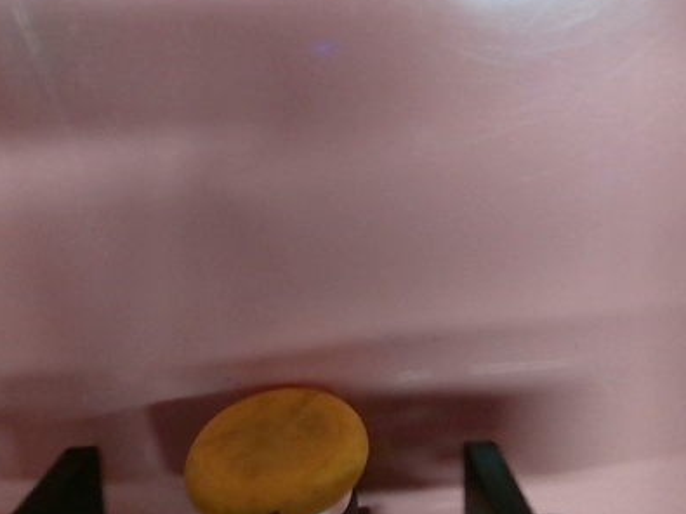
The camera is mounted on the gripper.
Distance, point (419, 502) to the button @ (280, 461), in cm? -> 4.7 cm
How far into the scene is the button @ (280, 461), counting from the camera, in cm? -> 14.3 cm
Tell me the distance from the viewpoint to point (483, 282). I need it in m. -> 0.149 m
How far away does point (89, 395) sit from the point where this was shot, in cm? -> 16.2 cm
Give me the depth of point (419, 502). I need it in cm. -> 17.1 cm
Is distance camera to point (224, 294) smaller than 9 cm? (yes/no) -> No
